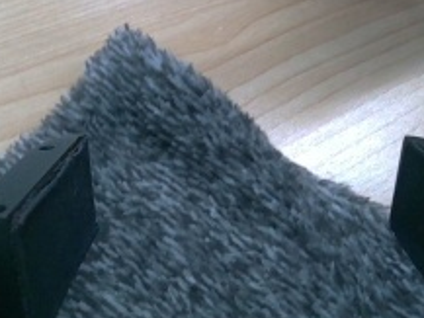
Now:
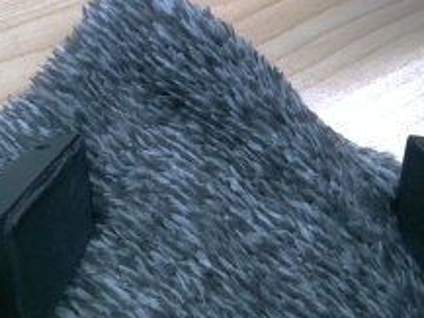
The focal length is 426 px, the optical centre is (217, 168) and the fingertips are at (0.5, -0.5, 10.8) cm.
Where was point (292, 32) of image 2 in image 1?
[262, 76]
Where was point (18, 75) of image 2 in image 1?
[26, 114]
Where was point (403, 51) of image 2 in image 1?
[359, 93]
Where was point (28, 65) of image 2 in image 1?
[34, 105]
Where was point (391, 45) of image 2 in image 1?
[349, 88]
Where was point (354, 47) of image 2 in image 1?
[317, 90]
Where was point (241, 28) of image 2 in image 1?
[219, 73]
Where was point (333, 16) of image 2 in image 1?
[298, 62]
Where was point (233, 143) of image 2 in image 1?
[212, 177]
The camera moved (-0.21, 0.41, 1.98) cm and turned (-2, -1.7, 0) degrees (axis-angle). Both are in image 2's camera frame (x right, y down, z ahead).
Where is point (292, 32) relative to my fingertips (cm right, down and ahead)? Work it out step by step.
In image 1: (262, 76)
Lens distortion: small
With the camera's turn undone = (262, 76) rotated by (2, 1.7, 0) degrees = (275, 60)
Parallax in y = 60 - 32 = 28 px
Pixels from centre = 60 - 168 = -108 px
Depth = (focal length * move down - pixels from centre * move ahead) / parallax = (426 * 0.41 - (-108) * 1.98) / 28 = (174.66 - (-213.84)) / 28 = 388.5 / 28 = 13.9 cm
Right of the camera = (x - centre x) * depth / focal length = (292 - 217) * 13.9 / 426 = 2.4 cm
Down from the camera = (y - centre y) * depth / focal length = (32 - 168) * 13.9 / 426 = -4.4 cm
Offset = (right, down, depth) - fingertips = (2.4, -4.4, 13.9) - (0.5, -0.5, 10.8) = (1.9, -3.9, 3.1) cm
Would closing now pinch that exact spot? no
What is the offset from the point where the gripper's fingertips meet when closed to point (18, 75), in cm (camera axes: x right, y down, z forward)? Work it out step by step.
In image 1: (26, 114)
Lens distortion: small
With the camera's turn undone = (26, 114) rotated by (2, 1.7, 0) degrees = (40, 100)
Parallax in y = 100 - 75 = 25 px
Pixels from centre = 100 - 168 = -68 px
Depth = (focal length * move down - pixels from centre * move ahead) / parallax = (426 * 0.41 - (-68) * 1.98) / 25 = (174.66 - (-134.64)) / 25 = 309.3 / 25 = 12.4 cm
Right of the camera = (x - centre x) * depth / focal length = (18 - 217) * 12.4 / 426 = -5.8 cm
Down from the camera = (y - centre y) * depth / focal length = (75 - 168) * 12.4 / 426 = -2.7 cm
Offset = (right, down, depth) - fingertips = (-5.8, -2.7, 12.4) - (0.5, -0.5, 10.8) = (-6.3, -2.2, 1.6) cm
Would closing now pinch that exact spot? no
